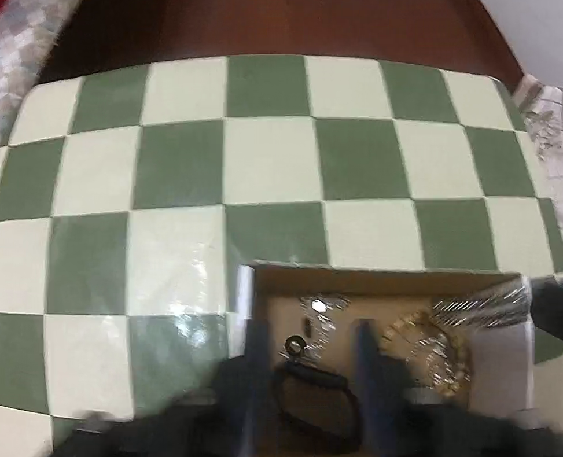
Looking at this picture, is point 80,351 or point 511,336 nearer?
point 511,336

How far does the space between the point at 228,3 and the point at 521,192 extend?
1062 millimetres

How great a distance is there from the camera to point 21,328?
0.224m

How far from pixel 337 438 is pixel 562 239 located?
296 millimetres

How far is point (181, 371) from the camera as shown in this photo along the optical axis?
228 millimetres

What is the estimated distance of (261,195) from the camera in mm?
274

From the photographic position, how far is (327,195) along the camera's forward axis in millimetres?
278

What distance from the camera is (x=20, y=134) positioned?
0.279 m

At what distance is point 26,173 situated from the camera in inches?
10.48

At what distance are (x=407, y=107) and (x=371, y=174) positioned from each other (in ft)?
0.294

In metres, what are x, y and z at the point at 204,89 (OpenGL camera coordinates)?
(-0.072, 0.127, -0.304)

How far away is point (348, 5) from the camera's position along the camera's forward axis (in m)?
1.017

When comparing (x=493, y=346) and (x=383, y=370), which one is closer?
(x=383, y=370)

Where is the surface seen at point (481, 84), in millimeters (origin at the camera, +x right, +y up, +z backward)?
(227, 169, -339)

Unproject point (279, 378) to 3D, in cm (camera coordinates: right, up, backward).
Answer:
(-0.2, -10.3, -23.0)

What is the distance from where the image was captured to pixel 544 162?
0.583m

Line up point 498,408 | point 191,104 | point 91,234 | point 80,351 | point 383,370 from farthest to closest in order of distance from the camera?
point 191,104
point 91,234
point 80,351
point 498,408
point 383,370

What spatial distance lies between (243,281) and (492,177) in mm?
263

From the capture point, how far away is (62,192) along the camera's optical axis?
0.264 meters

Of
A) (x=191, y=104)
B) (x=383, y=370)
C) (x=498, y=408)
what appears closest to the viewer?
(x=383, y=370)

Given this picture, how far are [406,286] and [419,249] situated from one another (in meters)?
0.059

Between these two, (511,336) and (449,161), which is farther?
(449,161)

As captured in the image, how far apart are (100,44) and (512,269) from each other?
1.168 metres
